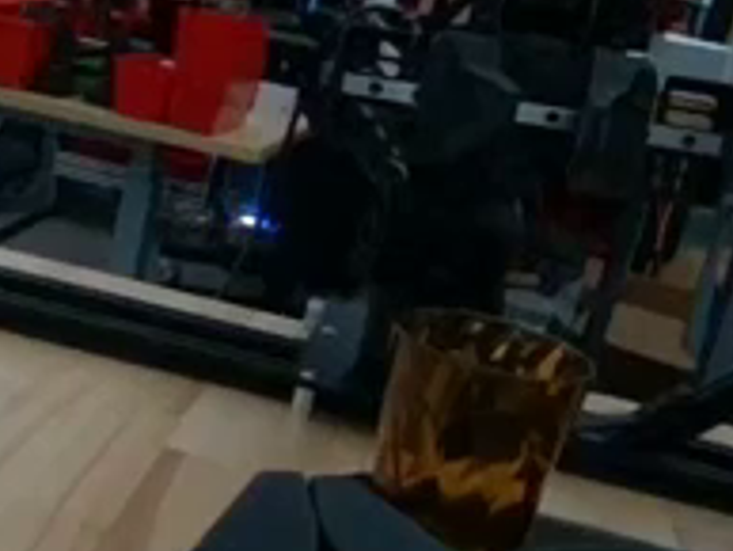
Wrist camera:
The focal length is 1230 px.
Operator: Depth comparison between the spot at pixel (681, 351) and the spot at pixel (446, 408): which is farther?
Robot: The spot at pixel (681, 351)
Operator: depth of the spot at pixel (647, 165)
Report lengths in m.
Robot: 0.572 metres
Operator: Estimate the extra distance from the camera to the spot at pixel (343, 404) compared with the spot at pixel (419, 484). Report lengths in m.
Robot: 0.191 metres
Operator: Compared with the spot at pixel (203, 226), is the spot at pixel (355, 74) farther from the camera? Yes or no?
Robot: No
